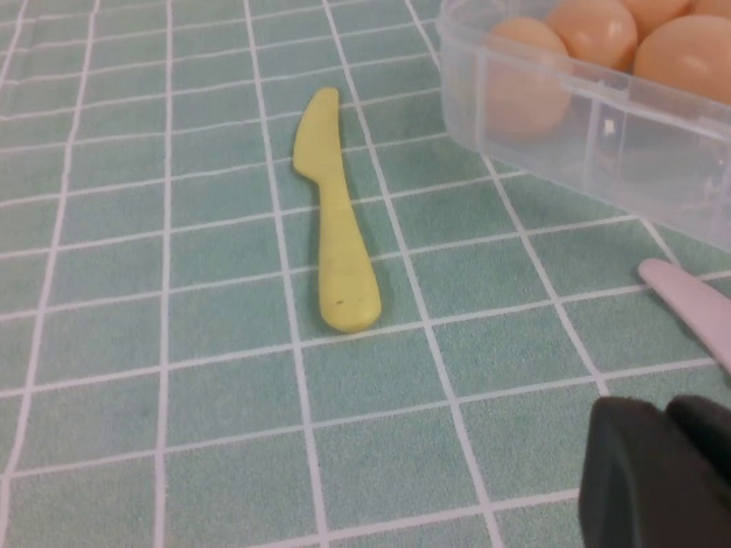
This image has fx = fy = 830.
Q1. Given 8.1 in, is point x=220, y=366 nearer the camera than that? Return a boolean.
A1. false

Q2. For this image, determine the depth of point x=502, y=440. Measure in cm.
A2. 25.8 cm

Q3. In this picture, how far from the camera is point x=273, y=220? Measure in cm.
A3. 35.7 cm

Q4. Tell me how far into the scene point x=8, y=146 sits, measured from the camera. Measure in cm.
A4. 42.5 cm

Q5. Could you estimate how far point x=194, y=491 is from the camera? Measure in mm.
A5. 256 mm

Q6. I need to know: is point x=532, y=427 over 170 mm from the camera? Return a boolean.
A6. true

